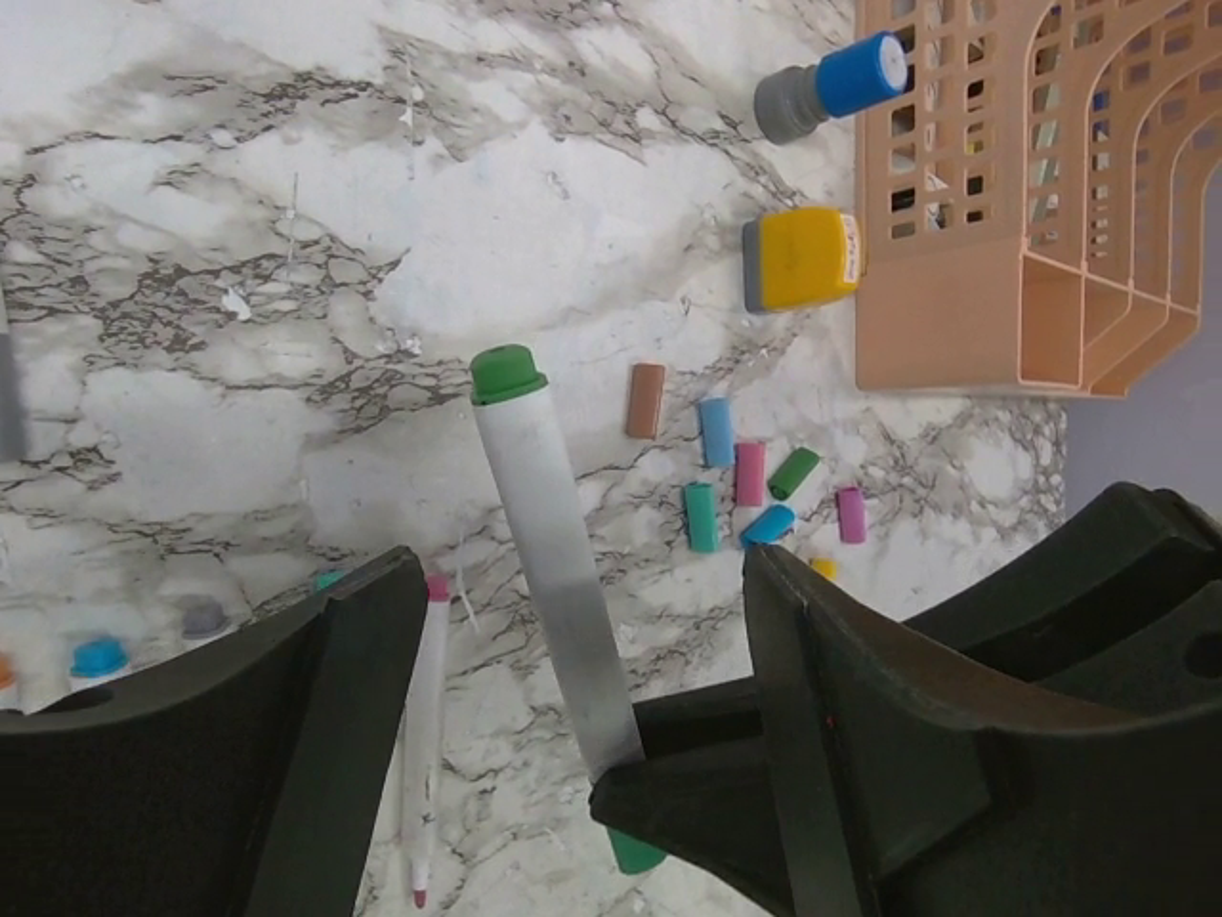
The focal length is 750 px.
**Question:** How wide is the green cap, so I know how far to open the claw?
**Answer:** Around 0.011 m, I'd say.

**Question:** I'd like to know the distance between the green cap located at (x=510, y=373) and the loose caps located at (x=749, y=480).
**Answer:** Around 0.247 m, point to point.

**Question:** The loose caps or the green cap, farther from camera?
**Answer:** The loose caps sit farther back.

